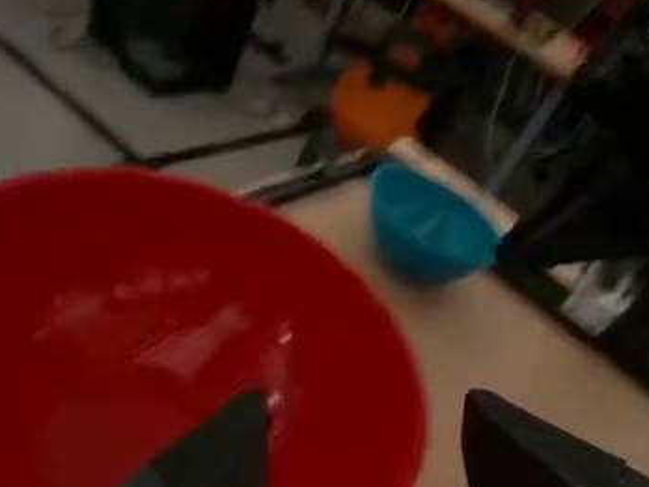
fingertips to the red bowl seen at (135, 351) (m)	0.280
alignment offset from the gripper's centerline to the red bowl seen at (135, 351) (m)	left: 0.124 and down: 0.087
